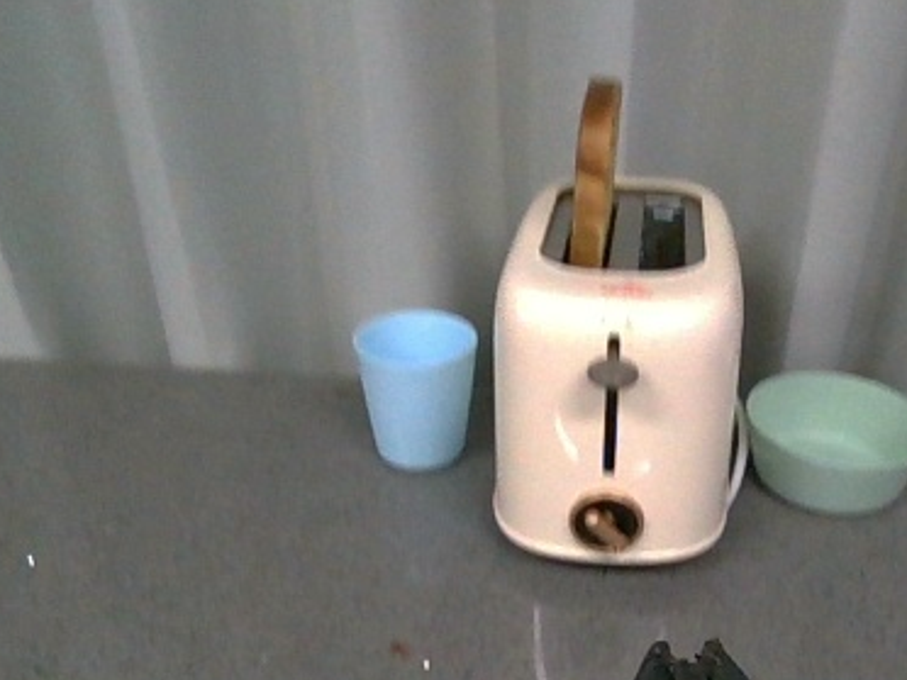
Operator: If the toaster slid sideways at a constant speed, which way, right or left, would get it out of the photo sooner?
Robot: right
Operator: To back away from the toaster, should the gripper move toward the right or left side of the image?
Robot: left
